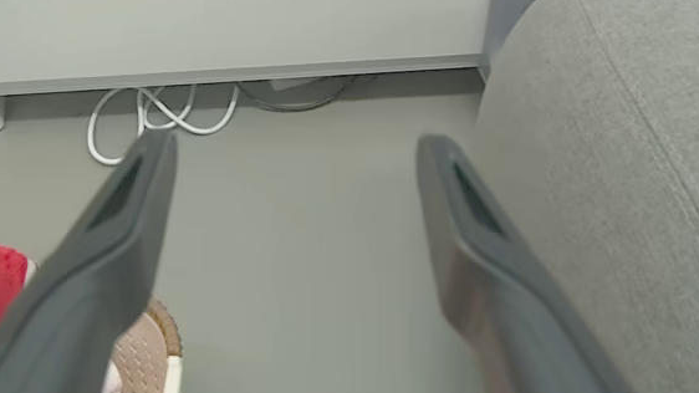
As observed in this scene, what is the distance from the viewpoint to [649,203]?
272mm

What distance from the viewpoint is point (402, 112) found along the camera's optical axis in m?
0.807

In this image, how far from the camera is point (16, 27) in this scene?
0.671 m

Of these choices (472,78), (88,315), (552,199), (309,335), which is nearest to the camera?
(88,315)

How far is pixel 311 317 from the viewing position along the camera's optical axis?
0.607 metres

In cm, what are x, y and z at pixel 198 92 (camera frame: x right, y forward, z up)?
(-21.2, 82.8, 14.5)

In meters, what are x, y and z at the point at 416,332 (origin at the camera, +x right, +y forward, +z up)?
(0.061, 0.598, -0.126)

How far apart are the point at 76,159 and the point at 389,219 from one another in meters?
0.402

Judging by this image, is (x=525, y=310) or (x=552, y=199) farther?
(x=552, y=199)

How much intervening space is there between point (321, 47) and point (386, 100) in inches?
5.37

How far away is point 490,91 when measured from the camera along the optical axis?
474 millimetres

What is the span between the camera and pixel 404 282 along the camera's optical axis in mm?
633

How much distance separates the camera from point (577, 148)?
322 mm

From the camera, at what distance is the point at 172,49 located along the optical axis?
0.711 m

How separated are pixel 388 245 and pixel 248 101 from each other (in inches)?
11.85

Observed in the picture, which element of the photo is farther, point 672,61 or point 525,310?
point 672,61

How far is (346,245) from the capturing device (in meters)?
0.664

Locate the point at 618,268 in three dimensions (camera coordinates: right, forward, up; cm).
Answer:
(11.6, 27.6, -3.0)

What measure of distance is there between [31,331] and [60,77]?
0.756 meters

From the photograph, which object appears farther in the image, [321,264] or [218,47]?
[218,47]

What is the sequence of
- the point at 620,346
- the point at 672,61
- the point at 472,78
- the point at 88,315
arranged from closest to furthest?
the point at 88,315 → the point at 620,346 → the point at 672,61 → the point at 472,78

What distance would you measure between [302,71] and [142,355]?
0.415 m

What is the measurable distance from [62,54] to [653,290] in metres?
0.683
